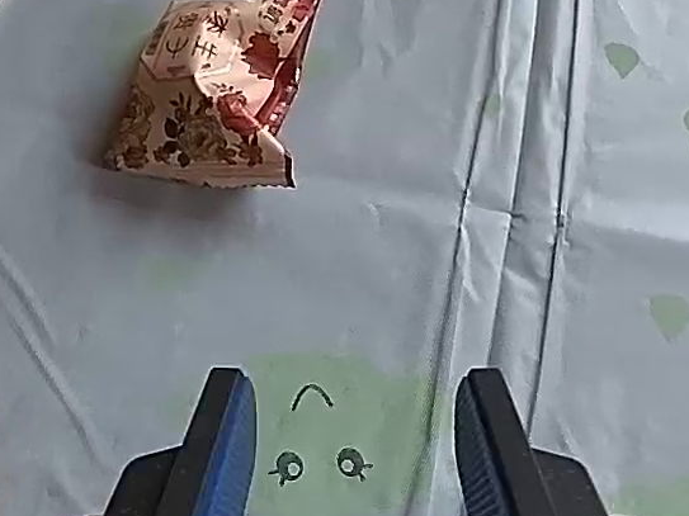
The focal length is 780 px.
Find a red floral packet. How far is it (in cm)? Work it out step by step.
Location: (218, 66)
Endpoints: (138, 64), (296, 90)
Apparent span = √((296 − 138)² + (90 − 64)²) = 160 px
True span ≈ 4.5 cm
Distance = focal length × true span / apparent span = 780 × 4.5 / 160 = 21.9 cm
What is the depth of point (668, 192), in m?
0.210
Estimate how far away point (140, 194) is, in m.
0.213
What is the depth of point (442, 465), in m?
0.172
